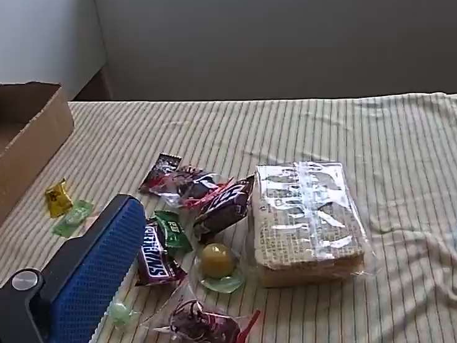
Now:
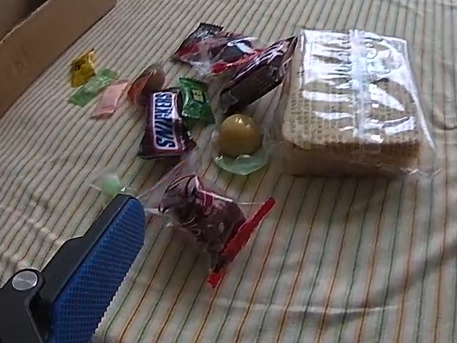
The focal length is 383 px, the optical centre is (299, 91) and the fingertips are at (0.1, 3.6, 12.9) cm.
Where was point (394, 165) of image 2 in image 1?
[345, 272]
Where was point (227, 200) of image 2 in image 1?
[224, 317]
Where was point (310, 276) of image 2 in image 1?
out of view
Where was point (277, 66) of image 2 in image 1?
[242, 204]
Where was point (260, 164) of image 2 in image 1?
[238, 282]
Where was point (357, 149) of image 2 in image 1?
[316, 265]
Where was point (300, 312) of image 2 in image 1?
out of view
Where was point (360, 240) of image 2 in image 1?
[329, 330]
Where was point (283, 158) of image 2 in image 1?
[258, 277]
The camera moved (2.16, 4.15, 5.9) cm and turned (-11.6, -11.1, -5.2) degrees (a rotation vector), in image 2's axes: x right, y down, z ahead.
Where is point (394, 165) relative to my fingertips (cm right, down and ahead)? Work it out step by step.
Same point in image 1: (345, 272)
Lens distortion: too large to triangulate
Depth by eye ≈ 20.7 cm
Right of the camera ≈ 5.3 cm
Down from the camera ≈ 4.1 cm
From the fingertips = (right, down, depth) - fingertips = (5.3, 4.1, 20.7) - (0.1, 3.6, 12.9) = (5.2, 0.5, 7.8) cm
If I closed now, would that point be between the fingertips? no
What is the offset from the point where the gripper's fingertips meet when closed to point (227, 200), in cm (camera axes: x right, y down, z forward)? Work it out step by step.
Same point in image 1: (224, 317)
Lens distortion: too large to triangulate
Depth by eye ≈ 18.3 cm
Right of the camera ≈ -3.6 cm
Down from the camera ≈ 5.4 cm
From the fingertips = (right, down, depth) - fingertips = (-3.6, 5.4, 18.3) - (0.1, 3.6, 12.9) = (-3.7, 1.8, 5.4) cm
If I closed now, would that point be between the fingertips? no
